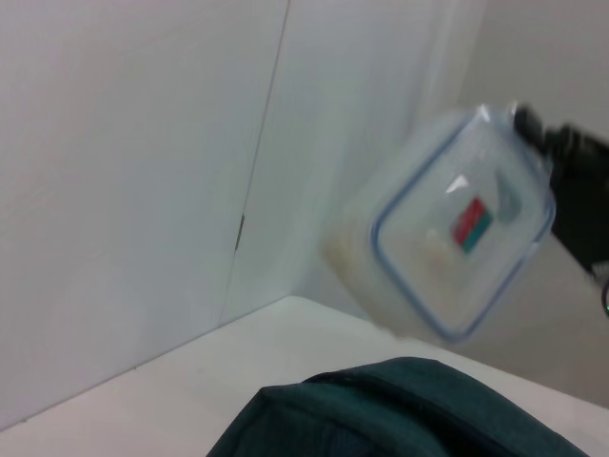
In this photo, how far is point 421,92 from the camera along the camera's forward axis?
1221mm

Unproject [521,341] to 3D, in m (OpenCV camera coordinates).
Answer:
(0.627, 0.309, 1.639)

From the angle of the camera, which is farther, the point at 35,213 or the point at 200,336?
the point at 200,336

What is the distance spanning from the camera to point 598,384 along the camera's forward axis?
1565 mm

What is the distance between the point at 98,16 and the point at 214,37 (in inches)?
5.55

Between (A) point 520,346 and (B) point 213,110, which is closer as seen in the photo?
(B) point 213,110

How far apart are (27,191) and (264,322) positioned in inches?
17.14

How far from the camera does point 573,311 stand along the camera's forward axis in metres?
1.569

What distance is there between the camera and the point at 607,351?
5.062ft

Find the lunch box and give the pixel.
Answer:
(447, 238)

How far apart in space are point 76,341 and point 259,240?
0.297 metres

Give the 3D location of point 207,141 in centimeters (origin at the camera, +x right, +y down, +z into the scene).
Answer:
(-8.8, -8.7, 56.3)

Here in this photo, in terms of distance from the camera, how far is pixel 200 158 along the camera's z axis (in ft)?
1.838

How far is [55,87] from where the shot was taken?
38.5 centimetres

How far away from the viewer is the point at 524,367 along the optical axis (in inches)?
64.76

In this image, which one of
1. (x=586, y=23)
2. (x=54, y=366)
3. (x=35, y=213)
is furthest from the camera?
(x=586, y=23)

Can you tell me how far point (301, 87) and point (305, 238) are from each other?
0.259m

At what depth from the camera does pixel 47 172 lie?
0.401 meters
